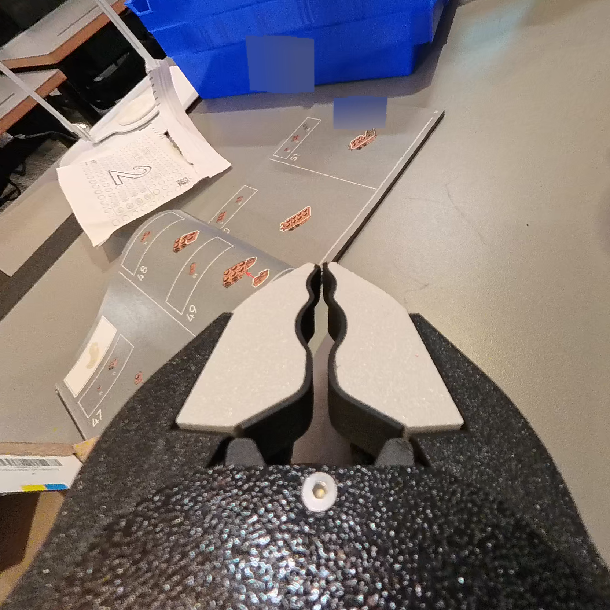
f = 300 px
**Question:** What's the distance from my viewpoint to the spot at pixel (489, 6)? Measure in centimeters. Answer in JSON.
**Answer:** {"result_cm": 26}

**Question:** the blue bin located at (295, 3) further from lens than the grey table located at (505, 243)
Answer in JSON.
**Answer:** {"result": true}

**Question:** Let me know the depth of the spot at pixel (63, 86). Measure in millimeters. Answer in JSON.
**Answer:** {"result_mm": 1450}

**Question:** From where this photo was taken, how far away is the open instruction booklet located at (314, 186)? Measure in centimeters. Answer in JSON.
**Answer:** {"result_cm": 23}

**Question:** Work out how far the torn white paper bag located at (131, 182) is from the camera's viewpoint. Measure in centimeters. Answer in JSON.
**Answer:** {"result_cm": 31}

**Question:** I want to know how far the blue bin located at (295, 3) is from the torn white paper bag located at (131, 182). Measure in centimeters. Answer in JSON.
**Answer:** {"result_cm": 22}

